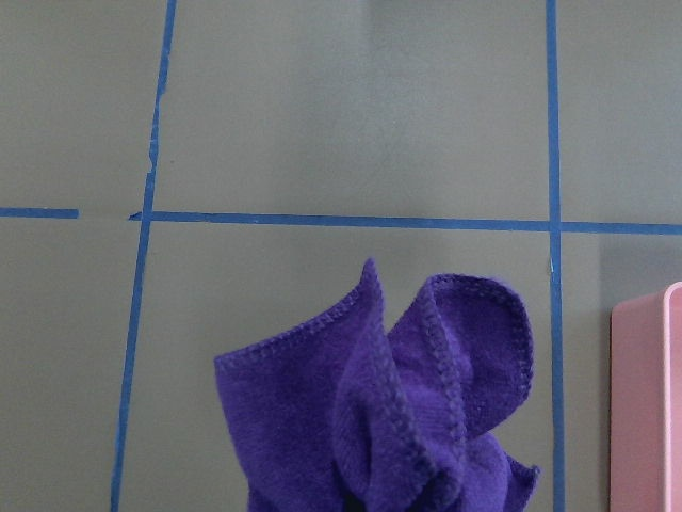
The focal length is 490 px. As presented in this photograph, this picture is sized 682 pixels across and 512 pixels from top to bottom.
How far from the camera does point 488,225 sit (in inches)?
18.73

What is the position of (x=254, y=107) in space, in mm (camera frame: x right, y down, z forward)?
(-91, -152, 509)

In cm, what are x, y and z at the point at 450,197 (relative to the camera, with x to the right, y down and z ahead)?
(10.6, -5.5, 48.2)

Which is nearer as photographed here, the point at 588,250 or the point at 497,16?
the point at 588,250

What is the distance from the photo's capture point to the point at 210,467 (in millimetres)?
457

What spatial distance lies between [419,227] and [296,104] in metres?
0.179

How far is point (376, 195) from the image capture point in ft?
1.597

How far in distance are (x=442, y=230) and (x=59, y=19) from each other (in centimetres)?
47.4

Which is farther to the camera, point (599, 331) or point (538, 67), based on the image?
point (538, 67)

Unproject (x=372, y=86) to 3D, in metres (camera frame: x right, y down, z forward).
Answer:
(0.031, -0.171, 0.504)

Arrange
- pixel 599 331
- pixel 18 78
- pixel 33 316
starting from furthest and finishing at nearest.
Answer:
pixel 18 78
pixel 33 316
pixel 599 331

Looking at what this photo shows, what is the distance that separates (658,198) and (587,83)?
0.132 m

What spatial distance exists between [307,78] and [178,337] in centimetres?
29.2

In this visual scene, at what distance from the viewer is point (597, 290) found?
0.460 metres

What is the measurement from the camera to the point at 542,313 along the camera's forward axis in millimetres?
460

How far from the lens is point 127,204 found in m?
0.500

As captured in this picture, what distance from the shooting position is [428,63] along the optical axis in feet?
1.653

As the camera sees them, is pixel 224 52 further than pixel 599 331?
Yes

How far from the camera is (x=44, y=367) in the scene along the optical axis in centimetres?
48.1

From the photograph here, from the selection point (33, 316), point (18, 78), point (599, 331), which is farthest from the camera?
point (18, 78)

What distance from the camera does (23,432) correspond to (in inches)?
18.58

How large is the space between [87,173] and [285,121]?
0.211 meters

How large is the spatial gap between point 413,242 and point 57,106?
402mm
